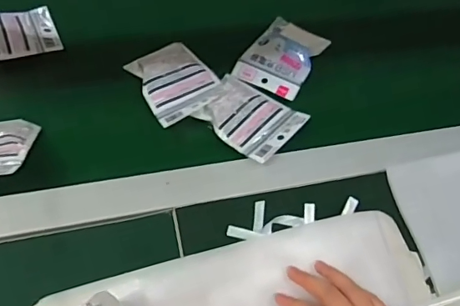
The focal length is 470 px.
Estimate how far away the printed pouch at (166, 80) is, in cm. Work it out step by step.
Endpoints: (156, 50), (197, 115)
Physical span: about 10.1 cm
Span in pixels = sqrt((197 - 156)^2 + (115 - 50)^2) = 77 px
Depth = focal length * physical span / span in pixels = 470 * 10.1 / 77 = 61.6 cm
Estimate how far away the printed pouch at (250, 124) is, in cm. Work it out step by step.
Endpoints: (221, 80), (292, 137)
Physical span: about 11.7 cm
Span in pixels = sqrt((292 - 221)^2 + (137 - 80)^2) = 91 px
Depth = focal length * physical span / span in pixels = 470 * 11.7 / 91 = 60.4 cm
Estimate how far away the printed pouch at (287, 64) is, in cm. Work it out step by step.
Endpoints: (299, 27), (260, 89)
Physical span: about 10.6 cm
Span in pixels = sqrt((299 - 260)^2 + (89 - 27)^2) = 73 px
Depth = focal length * physical span / span in pixels = 470 * 10.6 / 73 = 68.2 cm
